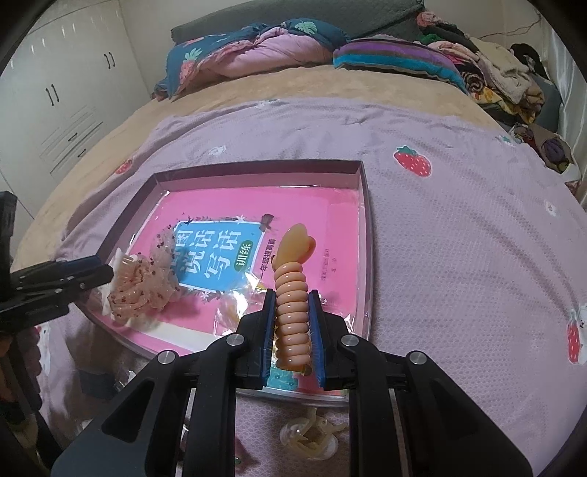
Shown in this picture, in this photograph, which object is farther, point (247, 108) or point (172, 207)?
point (247, 108)

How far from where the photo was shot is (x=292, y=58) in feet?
2.730

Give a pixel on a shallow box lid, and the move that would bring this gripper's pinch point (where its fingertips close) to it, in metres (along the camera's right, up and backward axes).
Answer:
(361, 173), offset (0.072, 0.108, -0.091)

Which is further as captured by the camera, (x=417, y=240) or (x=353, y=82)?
(x=353, y=82)

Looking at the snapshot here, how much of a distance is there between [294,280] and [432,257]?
143mm

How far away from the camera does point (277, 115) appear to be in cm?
40.6

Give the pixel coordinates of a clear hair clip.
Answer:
(310, 437)

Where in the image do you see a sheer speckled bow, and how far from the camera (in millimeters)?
[141,290], 170 millimeters

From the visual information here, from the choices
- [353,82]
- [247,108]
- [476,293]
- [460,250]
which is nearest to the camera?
[476,293]

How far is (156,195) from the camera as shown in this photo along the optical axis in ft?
0.985

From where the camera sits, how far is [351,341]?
74 millimetres

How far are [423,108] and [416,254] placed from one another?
1.531 ft

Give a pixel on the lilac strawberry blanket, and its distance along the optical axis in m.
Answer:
[459, 257], 0.171 m

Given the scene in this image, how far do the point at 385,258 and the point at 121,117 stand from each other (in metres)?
2.756

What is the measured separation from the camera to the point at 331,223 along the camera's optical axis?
0.734ft

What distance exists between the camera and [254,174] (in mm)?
266

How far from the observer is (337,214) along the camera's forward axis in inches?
9.08

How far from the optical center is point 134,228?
264mm

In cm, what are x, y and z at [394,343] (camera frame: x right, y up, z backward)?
(7.6, -7.6, -14.3)

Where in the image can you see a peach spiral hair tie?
[292, 294]

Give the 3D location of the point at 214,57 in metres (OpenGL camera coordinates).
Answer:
(-0.373, 0.887, -0.772)

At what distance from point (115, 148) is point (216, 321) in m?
0.903
